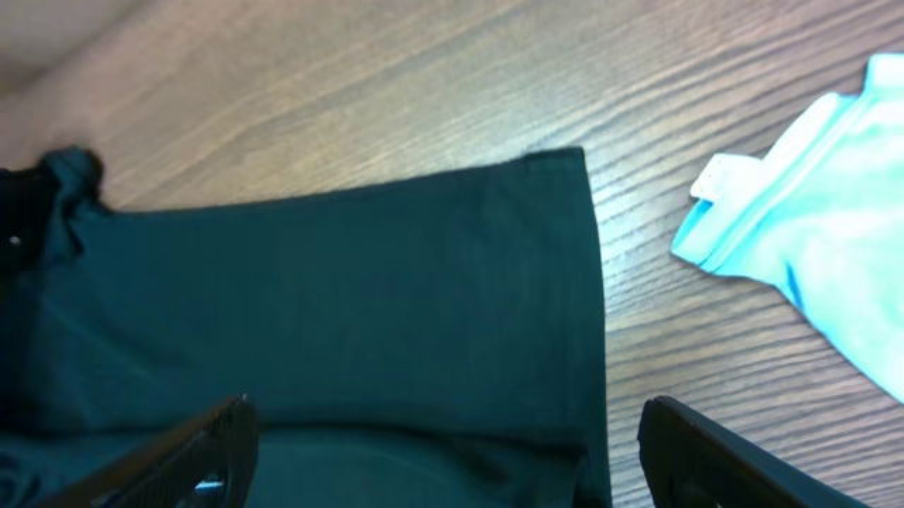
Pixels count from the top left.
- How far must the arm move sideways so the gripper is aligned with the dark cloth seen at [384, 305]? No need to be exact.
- 4 cm left
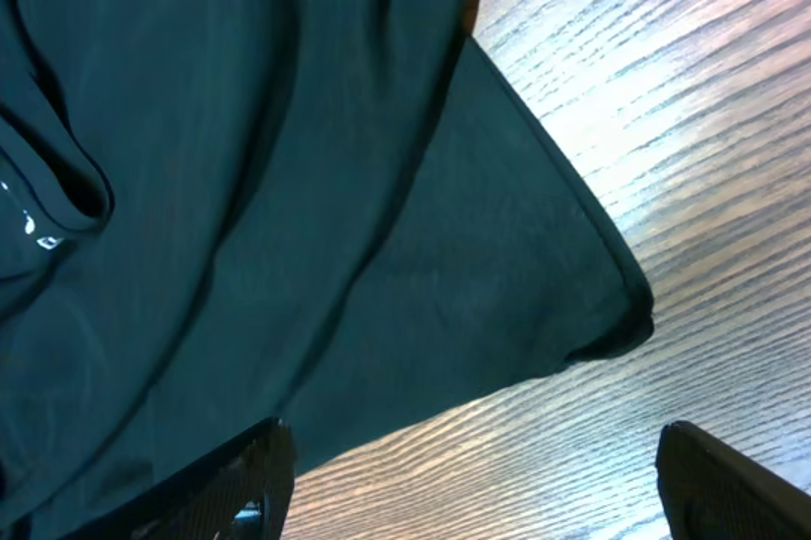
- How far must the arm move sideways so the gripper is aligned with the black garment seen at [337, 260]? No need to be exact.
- 6 cm left
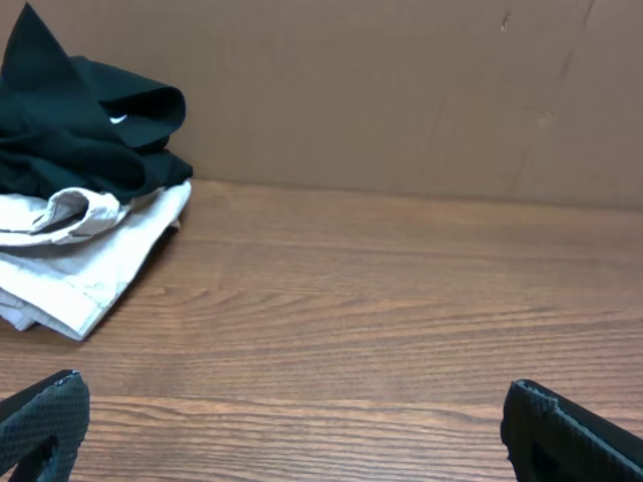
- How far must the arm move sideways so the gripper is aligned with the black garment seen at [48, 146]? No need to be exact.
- 19 cm left
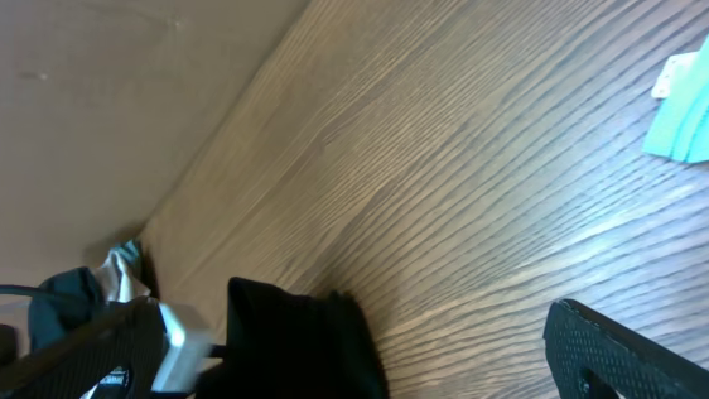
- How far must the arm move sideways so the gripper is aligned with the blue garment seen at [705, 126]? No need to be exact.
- 18 cm right
